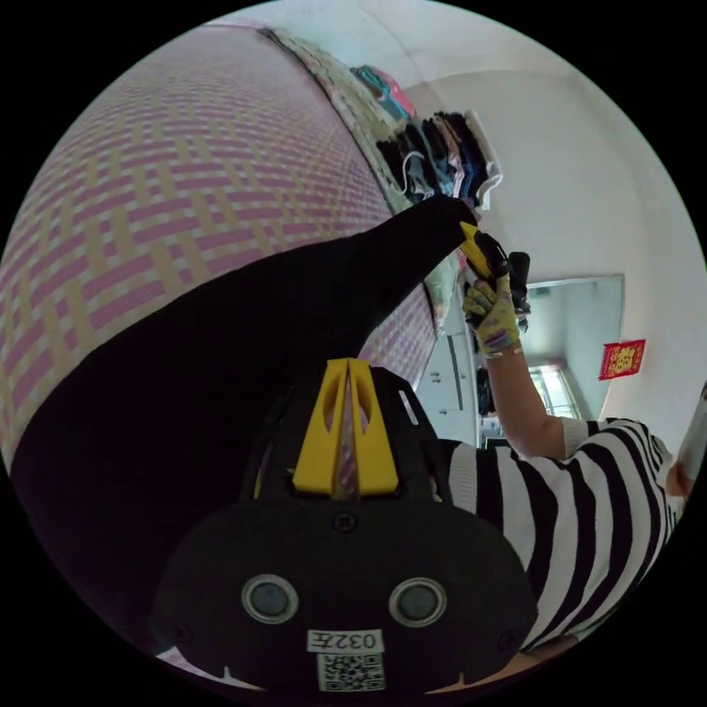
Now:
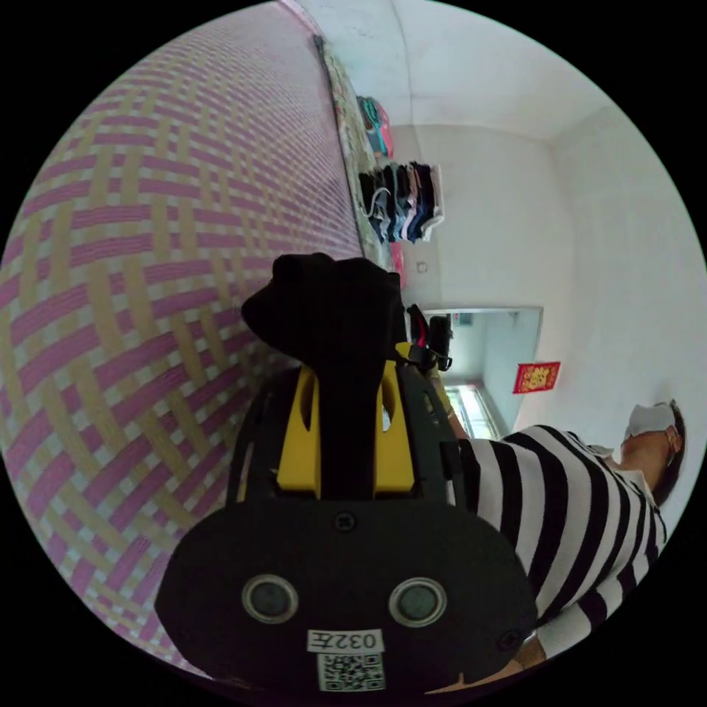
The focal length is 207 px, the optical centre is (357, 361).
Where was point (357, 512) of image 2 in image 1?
on the gripper
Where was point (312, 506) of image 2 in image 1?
on the gripper
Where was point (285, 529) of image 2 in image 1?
on the gripper
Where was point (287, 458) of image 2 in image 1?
moved
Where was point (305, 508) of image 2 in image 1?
on the gripper
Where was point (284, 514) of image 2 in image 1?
on the gripper
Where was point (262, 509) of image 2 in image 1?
on the gripper
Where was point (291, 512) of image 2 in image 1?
on the gripper
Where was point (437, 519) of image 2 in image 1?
on the gripper
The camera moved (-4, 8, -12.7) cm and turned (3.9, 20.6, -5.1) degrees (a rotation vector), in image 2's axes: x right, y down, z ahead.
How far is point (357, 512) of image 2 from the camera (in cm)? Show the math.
In image 1: it moves with the camera, so can't triangulate
Estimated depth ≈ 4.9 cm
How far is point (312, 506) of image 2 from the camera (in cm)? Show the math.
In image 1: it moves with the camera, so can't triangulate
Estimated depth ≈ 5.0 cm
